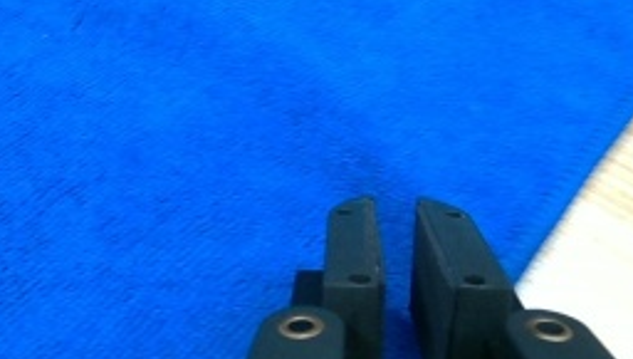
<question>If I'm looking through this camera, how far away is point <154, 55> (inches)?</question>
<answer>6.7 inches</answer>
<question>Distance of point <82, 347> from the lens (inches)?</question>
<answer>4.8 inches</answer>
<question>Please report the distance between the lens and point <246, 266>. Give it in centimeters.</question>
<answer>13.0 centimeters</answer>
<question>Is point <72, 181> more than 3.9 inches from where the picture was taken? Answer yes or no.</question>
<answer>Yes</answer>
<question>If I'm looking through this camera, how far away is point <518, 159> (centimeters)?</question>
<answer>14.1 centimeters</answer>
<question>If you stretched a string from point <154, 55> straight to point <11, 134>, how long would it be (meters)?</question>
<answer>0.046 meters</answer>
